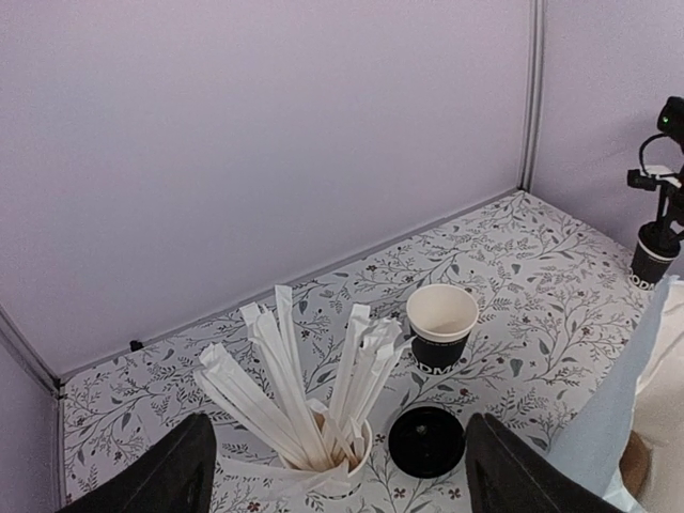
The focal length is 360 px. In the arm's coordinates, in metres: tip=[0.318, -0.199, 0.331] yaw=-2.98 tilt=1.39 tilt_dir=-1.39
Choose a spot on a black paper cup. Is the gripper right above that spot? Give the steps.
Black paper cup: pixel (442, 312)
Going straight down, the gripper lands: below the image
Error right in the image ≈ 0.114 m
Error up in the image ≈ 0.279 m
Image right, in the arm's axes = (cos(yaw), sin(yaw)) = (cos(-2.98), sin(-2.98)) = (-0.987, -0.161)
Image up, in the arm's axes = (-sin(yaw), cos(yaw)) = (0.161, -0.987)
Move = error right × image right + error up × image up = 0.114 × (-0.987, -0.161) + 0.279 × (0.161, -0.987) = (-0.068, -0.294) m
Target = tip + move = (0.318, -0.199) + (-0.068, -0.294) = (0.250, -0.493) m
Length of the move = √((-0.068)² + (-0.294)²) = 0.302 m
Lined up (within 0.02 m)? 0.302 ≥ 0.02, so no
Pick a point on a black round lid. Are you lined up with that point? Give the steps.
Black round lid: pixel (425, 440)
Going straight down, the gripper lands: below the image
Error right in the image ≈ 0.077 m
Error up in the image ≈ 0.135 m
Image right, in the arm's axes = (cos(yaw), sin(yaw)) = (cos(-2.98), sin(-2.98)) = (-0.987, -0.161)
Image up, in the arm's axes = (-sin(yaw), cos(yaw)) = (0.161, -0.987)
Move = error right × image right + error up × image up = 0.077 × (-0.987, -0.161) + 0.135 × (0.161, -0.987) = (-0.054, -0.146) m
Target = tip + move = (0.318, -0.199) + (-0.054, -0.146) = (0.264, -0.345) m
Length of the move = √((-0.054)² + (-0.146)²) = 0.156 m
Lined up (within 0.02 m)? 0.156 ≥ 0.02, so no
